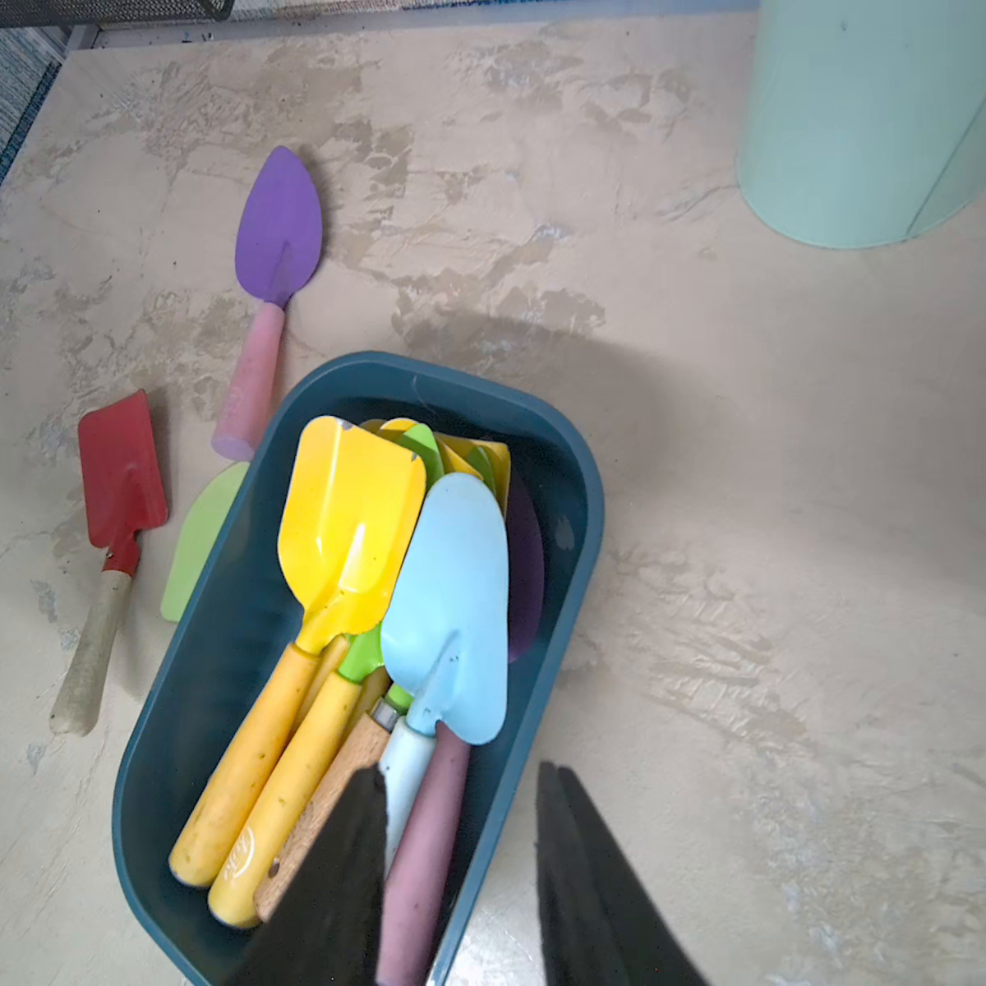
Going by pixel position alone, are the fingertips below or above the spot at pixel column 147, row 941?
Above
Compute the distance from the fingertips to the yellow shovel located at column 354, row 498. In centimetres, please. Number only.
17.4
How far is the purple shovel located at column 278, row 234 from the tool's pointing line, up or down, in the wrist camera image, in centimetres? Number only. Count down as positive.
-6.2
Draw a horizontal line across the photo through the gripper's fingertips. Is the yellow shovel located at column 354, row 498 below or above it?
Above
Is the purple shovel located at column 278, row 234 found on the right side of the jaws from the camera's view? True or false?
False
